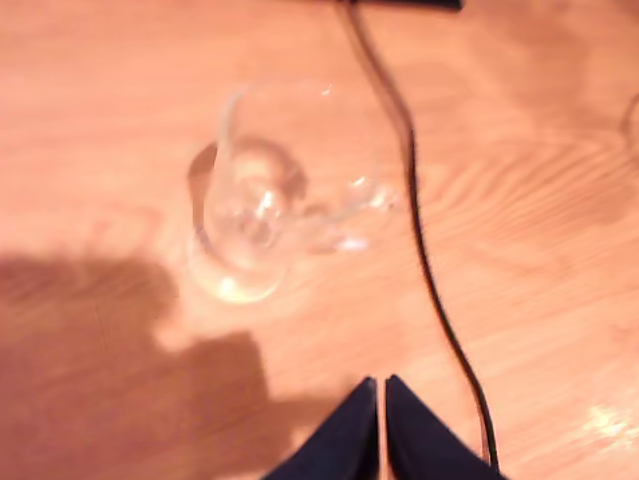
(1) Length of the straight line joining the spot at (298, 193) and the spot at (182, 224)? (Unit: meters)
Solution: 0.068 meters
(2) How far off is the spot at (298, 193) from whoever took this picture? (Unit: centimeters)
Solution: 35.4 centimeters
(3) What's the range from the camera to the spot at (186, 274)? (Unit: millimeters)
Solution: 315 millimeters
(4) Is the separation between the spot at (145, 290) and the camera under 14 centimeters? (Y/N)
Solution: N
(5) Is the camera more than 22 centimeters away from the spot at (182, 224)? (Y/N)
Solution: Y
